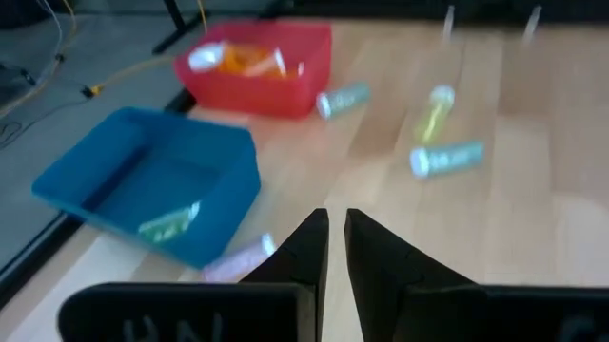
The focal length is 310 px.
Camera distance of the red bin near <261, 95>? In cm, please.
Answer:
36.9 cm
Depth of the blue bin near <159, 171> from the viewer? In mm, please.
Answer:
360 mm
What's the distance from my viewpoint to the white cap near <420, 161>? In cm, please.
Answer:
28.6 cm
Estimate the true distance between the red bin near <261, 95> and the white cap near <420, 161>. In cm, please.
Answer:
19.8 cm
